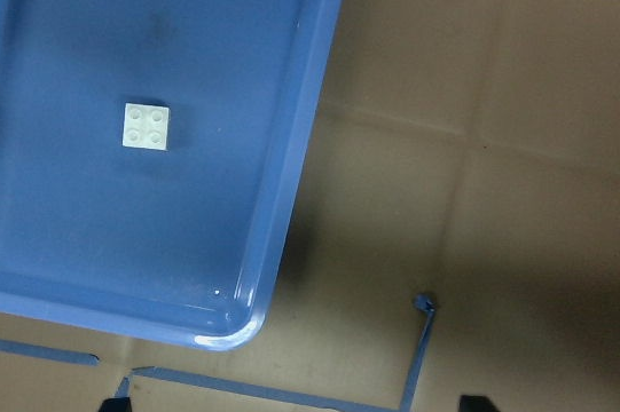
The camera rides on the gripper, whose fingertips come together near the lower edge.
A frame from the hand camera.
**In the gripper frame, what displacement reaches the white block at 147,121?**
Left 95 millimetres / up 98 millimetres / forward 247 millimetres

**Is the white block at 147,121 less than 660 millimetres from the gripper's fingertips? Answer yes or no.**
Yes

